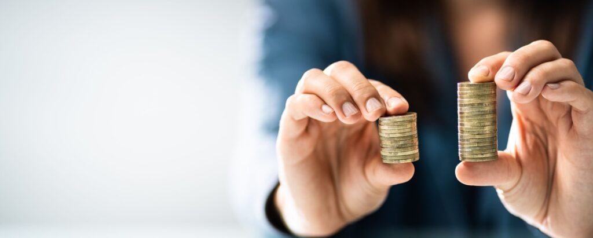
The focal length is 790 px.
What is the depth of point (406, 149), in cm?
45.5
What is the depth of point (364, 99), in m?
0.442
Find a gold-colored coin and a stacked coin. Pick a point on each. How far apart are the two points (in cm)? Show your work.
Gold-colored coin: pixel (476, 100), depth ≈ 44.2 cm
Stacked coin: pixel (477, 121), depth ≈ 44.7 cm
Gap in the image plane ≈ 1.2 cm
Depth gap = 44.7 − 44.2 = 0.5 cm
Straight-line distance = √(gap in the image plane² + depth gap²) = √(1.2² + 0.5²) = 1.3 cm
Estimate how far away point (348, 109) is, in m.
0.443
